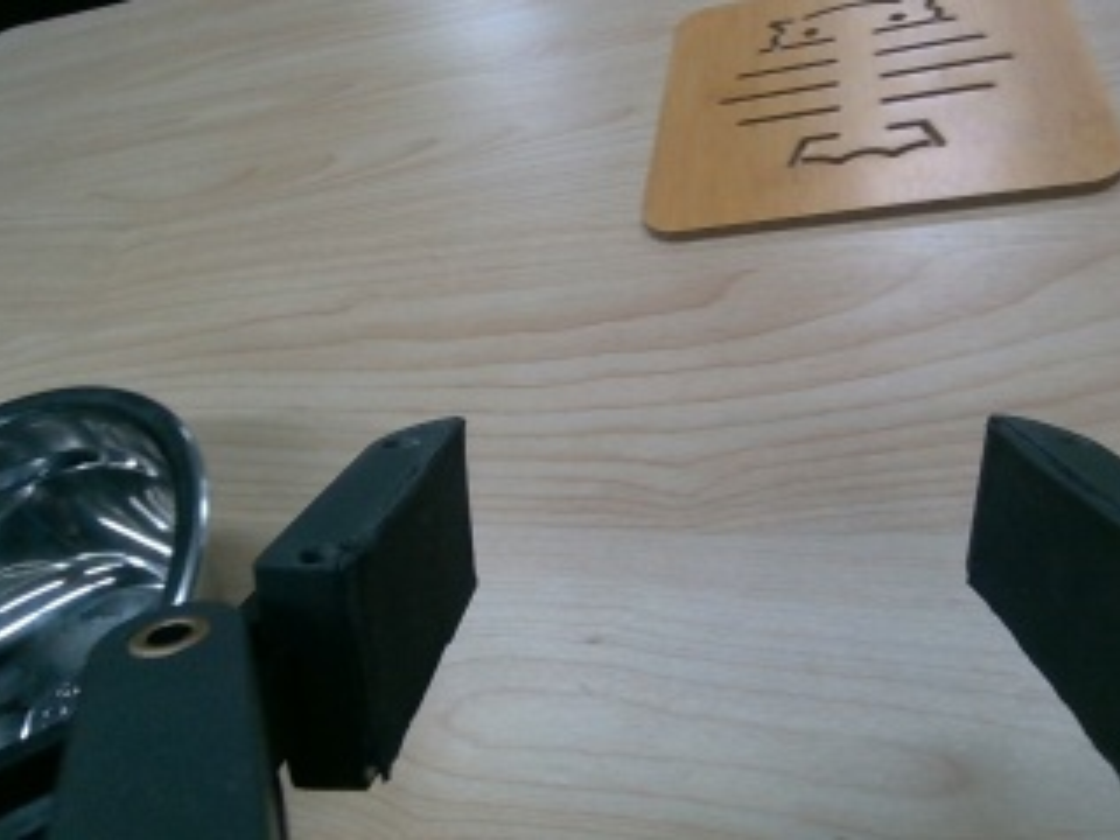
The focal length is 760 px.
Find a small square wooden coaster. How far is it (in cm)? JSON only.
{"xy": [876, 103], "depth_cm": 24.8}
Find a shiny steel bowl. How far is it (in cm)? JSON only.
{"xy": [61, 477], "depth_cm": 20.1}
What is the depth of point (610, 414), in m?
0.20
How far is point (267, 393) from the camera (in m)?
0.24
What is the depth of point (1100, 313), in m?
0.18
